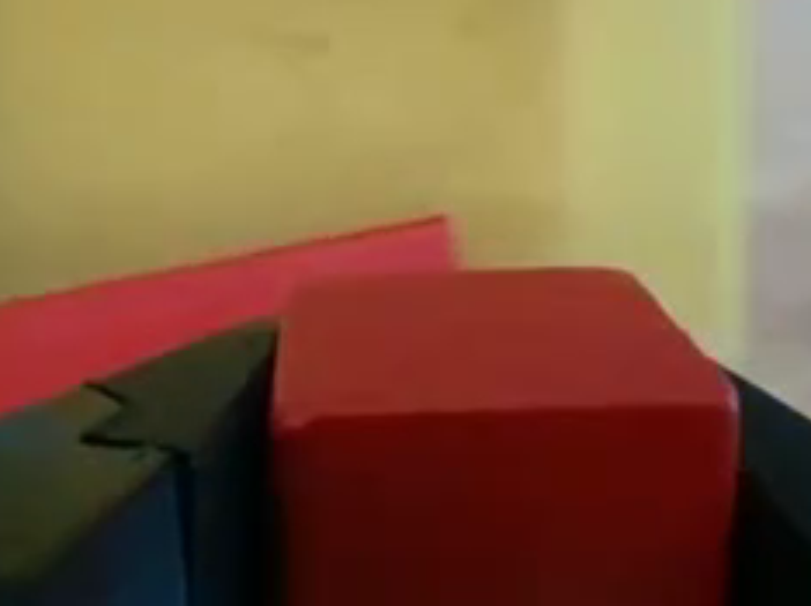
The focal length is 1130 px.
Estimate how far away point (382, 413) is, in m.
0.07
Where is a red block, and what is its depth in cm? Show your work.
Pixel: (504, 524)
Opposite edges: (282, 535), (729, 535)
Span in the image = 729 − 282 = 447 px
Actual span ≈ 2.9 cm
Depth = focal length × actual span / span in the image = 1130 × 2.9 / 447 = 7.3 cm
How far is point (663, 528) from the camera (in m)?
0.07
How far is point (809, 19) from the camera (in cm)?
21.9
